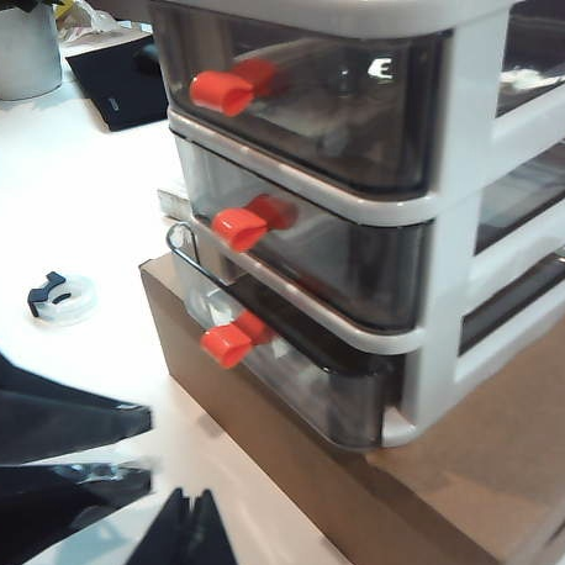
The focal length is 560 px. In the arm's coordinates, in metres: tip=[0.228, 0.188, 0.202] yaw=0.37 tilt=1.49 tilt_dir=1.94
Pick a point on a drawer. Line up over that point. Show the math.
Drawer: pixel (460, 185)
Spot straight below the gripper: below the image
Gap right in the image ≈ 0.067 m
Gap up in the image ≈ 0.087 m
Image right, in the arm's axes = (cos(yaw), sin(yaw)) = (cos(0.37), sin(0.37)) = (0.932, 0.362)
Image up, in the arm's axes = (-sin(yaw), cos(yaw)) = (-0.362, 0.932)
Move = gap right × image right + gap up × image up = 0.067 × (0.932, 0.362) + 0.087 × (-0.362, 0.932) = (0.031, 0.105) m
Goal = tip + move = (0.228, 0.188) + (0.031, 0.105) = (0.259, 0.293) m
Distance to move = √(0.031² + 0.105²) = 0.109 m
Already lined up (within 0.02 m)? 0.109 ≥ 0.02, so no
